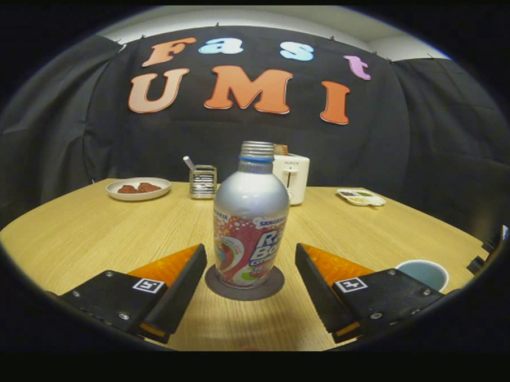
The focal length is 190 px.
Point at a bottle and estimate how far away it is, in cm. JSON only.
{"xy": [251, 224], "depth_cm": 13.7}
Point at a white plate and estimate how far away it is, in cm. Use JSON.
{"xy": [138, 188], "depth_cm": 50.3}
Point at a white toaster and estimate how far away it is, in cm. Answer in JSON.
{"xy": [295, 176], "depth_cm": 46.8}
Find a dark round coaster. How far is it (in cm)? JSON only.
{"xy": [244, 291], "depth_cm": 16.7}
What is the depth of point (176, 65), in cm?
67.3
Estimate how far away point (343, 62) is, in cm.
65.2
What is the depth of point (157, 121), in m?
0.756
